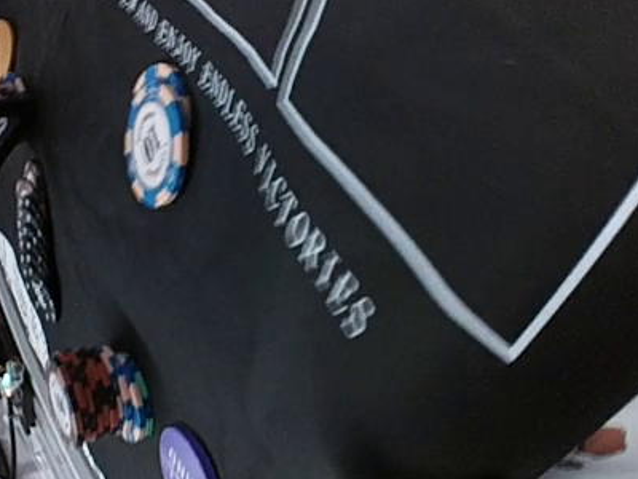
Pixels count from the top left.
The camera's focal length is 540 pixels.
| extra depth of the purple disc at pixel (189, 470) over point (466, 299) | 3.6 in |
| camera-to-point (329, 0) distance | 4.2 in |
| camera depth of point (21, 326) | 16.2 in |
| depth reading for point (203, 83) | 5.8 in |
